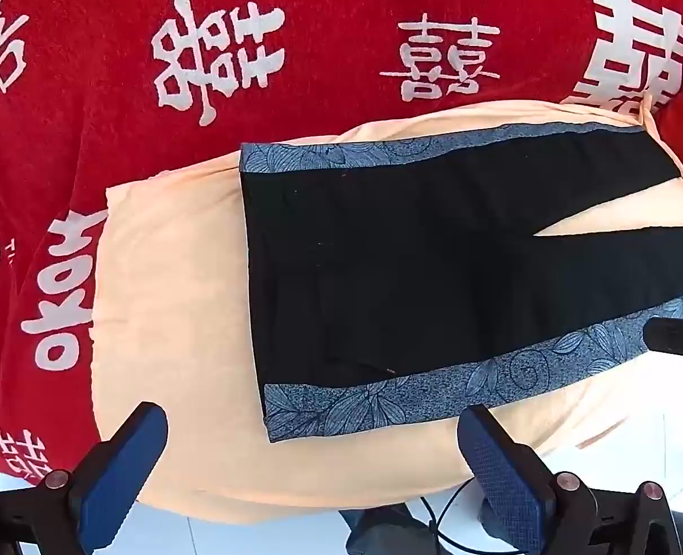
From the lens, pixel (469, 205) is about 0.424 m away.
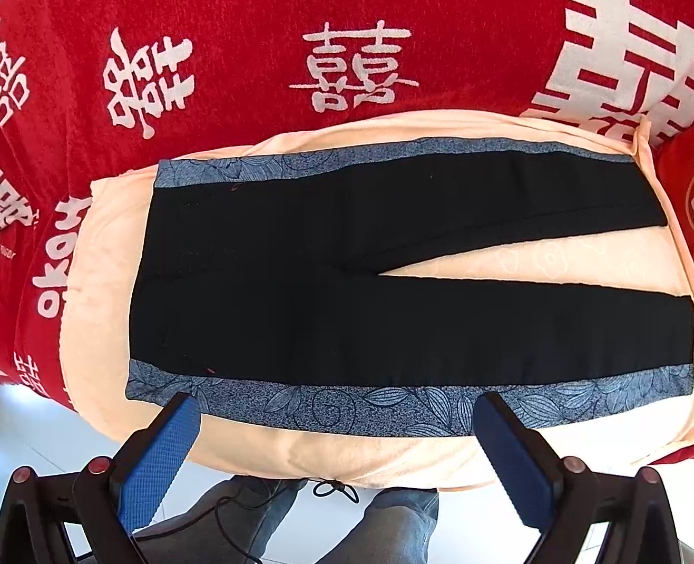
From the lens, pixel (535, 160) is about 0.386 m away.
